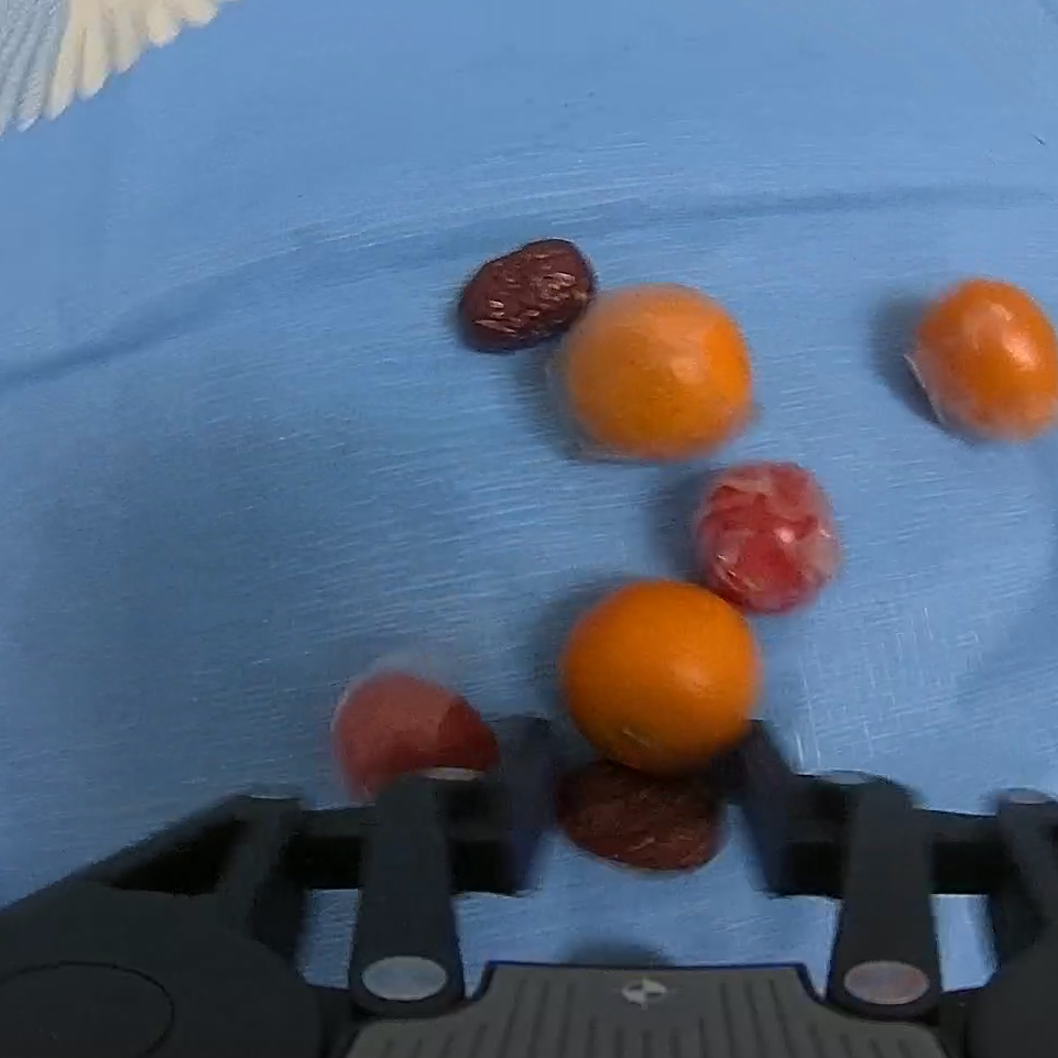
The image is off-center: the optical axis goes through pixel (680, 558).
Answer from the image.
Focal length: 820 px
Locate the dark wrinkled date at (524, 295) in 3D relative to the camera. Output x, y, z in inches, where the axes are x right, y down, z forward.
(-1.1, -2.1, 6.8)

